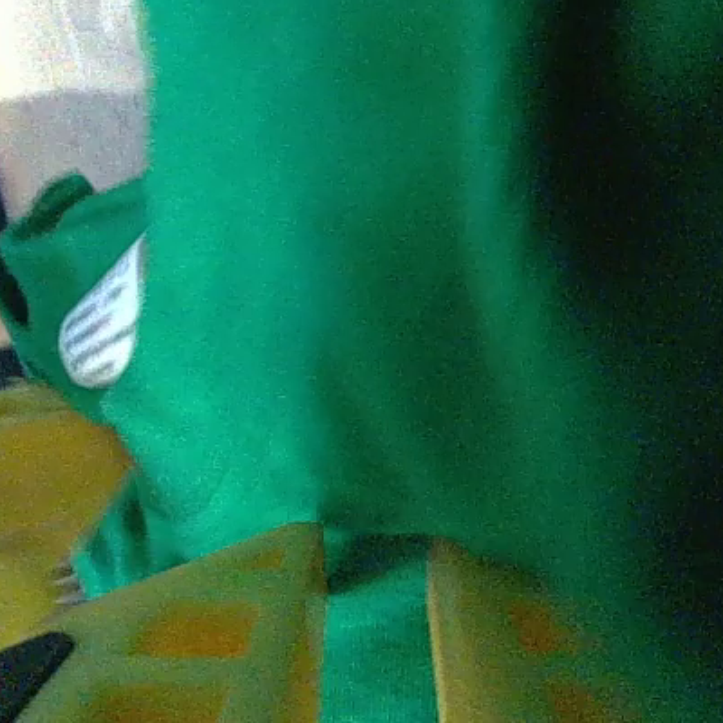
I need to line up with the t-shirt @ column 537, row 257. How far sideways (centimeters)? Positive means right.
Answer:
+1.3
In its own camera frame, must the tool tip rise or drop to point straight at the t-shirt @ column 537, row 257?
Answer:
up
what depth is the t-shirt @ column 537, row 257 at
(in centimeters)
Answer:
6.0
